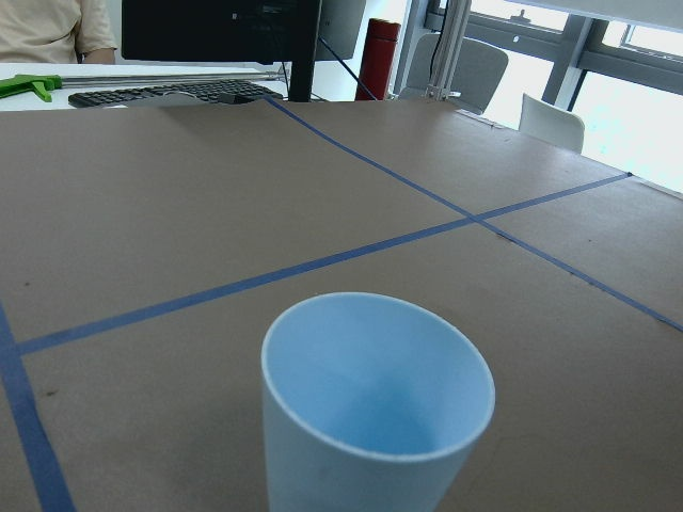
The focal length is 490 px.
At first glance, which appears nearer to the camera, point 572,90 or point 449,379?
point 449,379

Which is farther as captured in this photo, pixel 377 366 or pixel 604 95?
pixel 604 95

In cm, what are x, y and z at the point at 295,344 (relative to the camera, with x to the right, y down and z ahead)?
(-1.8, 3.4, 18.5)

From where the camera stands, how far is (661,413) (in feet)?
0.961

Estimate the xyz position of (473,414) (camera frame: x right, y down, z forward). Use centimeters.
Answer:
(4.4, 5.4, 16.6)

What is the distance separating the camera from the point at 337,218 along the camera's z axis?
44.8 centimetres

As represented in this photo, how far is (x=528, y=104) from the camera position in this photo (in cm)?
169.8

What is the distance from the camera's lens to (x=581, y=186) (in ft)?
2.136

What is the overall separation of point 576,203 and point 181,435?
0.530m

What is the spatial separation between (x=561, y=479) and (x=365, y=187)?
0.346 metres

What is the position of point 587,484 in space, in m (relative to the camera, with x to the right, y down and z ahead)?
(0.120, 0.113, 0.239)

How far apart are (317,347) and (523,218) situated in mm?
392

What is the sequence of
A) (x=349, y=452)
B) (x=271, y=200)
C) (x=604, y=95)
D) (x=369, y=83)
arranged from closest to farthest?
(x=349, y=452)
(x=271, y=200)
(x=369, y=83)
(x=604, y=95)

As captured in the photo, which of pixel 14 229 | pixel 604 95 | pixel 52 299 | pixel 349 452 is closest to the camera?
pixel 349 452

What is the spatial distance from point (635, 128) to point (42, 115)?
2.154 metres

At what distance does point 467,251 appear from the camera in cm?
43.5

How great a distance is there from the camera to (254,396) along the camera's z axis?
0.252 metres

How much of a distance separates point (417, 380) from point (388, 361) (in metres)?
0.014

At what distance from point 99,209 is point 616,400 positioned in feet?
1.277

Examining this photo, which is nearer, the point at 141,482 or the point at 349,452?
the point at 349,452

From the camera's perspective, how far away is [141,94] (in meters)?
0.963

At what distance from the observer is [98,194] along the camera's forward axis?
411 mm

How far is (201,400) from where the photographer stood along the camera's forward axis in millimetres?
245
